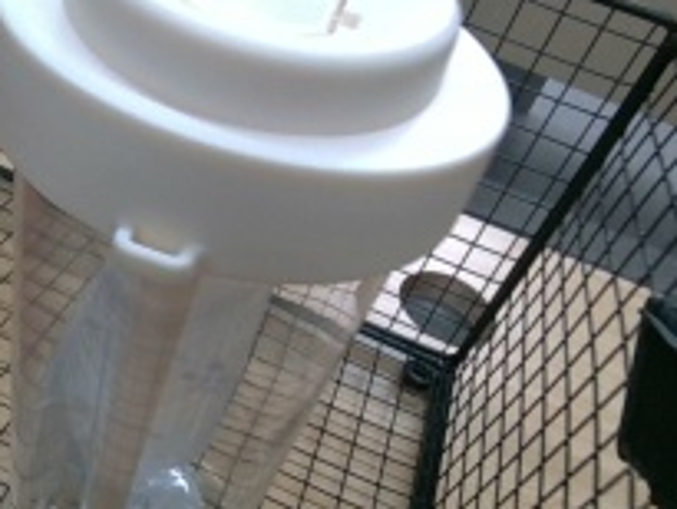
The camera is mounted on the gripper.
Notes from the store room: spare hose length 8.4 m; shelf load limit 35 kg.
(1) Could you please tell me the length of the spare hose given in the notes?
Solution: 8.4 m
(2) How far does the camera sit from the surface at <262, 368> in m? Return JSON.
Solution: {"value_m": 0.125}
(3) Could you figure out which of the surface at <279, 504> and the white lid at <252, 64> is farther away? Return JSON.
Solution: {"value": "surface at <279, 504>"}
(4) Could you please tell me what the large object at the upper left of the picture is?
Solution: It is a round, stepped white plastic lid or cap.
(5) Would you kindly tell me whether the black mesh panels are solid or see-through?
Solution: See-through
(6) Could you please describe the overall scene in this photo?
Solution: A clear plastic container with a wide white top fills much of the left side of the view. Black wire mesh panels surround it, with a light wood-toned surface visible beyond them. A dark object sits at the right edge of the picture.
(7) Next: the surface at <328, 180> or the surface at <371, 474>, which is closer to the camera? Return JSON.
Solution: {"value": "surface at <328, 180>"}
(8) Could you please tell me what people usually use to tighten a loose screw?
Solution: A screwdriver
